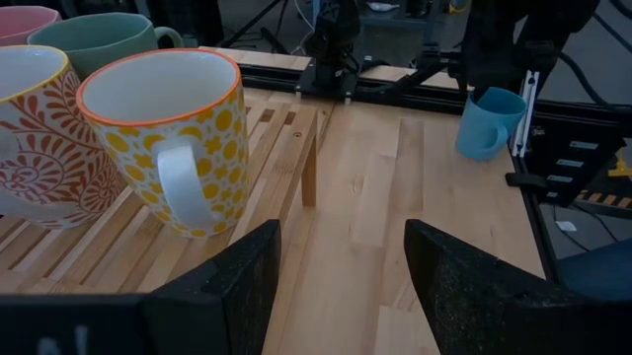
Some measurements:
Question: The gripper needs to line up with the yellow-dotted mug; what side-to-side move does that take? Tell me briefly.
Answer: Best guess: 83 millimetres left.

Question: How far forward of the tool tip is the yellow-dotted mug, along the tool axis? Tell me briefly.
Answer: Around 56 millimetres forward.

